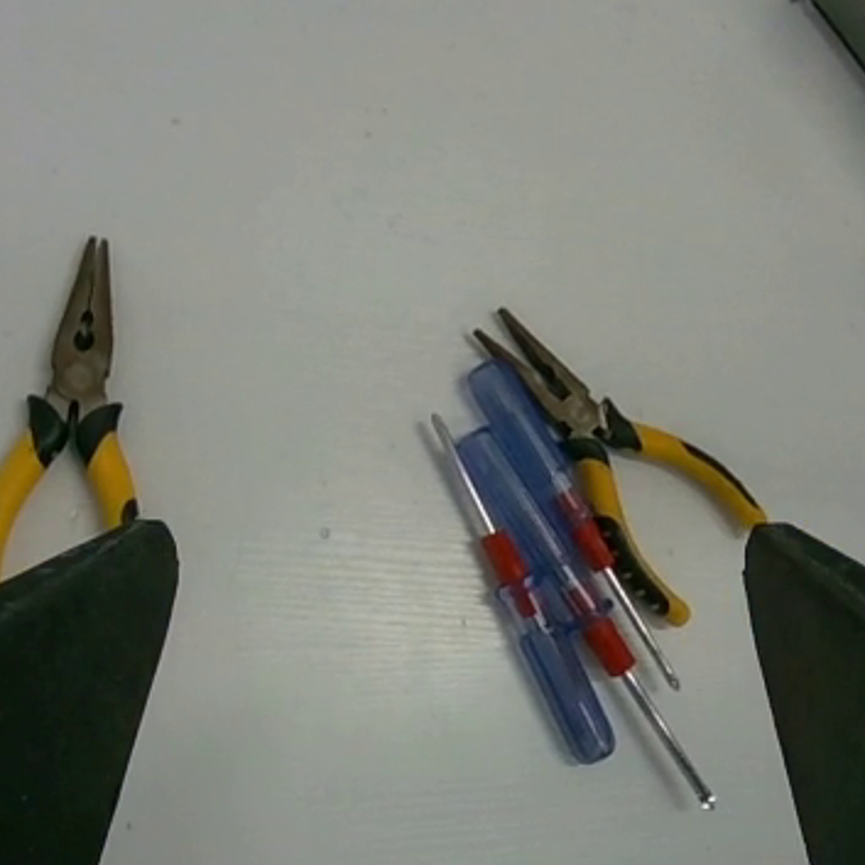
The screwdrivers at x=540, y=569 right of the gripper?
yes
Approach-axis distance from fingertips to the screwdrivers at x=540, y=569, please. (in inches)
About 5.0 in.
